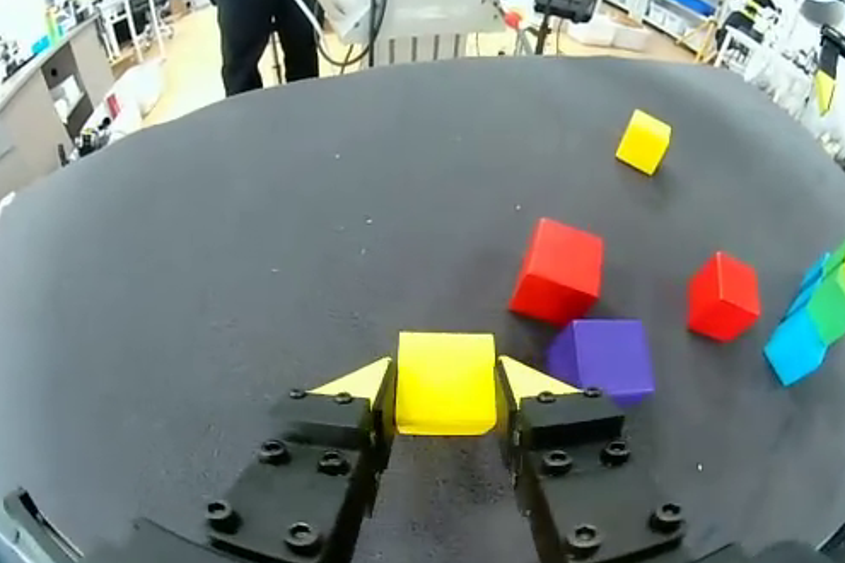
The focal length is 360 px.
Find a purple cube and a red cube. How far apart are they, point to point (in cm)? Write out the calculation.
Purple cube: at (605, 355), depth ~ 11.0 cm
Red cube: at (559, 285), depth ~ 13.1 cm
Offset across the image ~ 2.5 cm
Depth offset = 13.1 - 11.0 = 2.1 cm
Distance = sqrt(offset across the image**2 + depth offset**2) = sqrt(2.5**2 + 2.1**2) = 3.3 cm
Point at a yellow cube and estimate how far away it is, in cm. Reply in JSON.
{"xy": [646, 140], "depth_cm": 21.6}
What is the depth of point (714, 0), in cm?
264.0
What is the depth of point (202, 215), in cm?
17.2
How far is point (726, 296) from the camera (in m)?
0.132
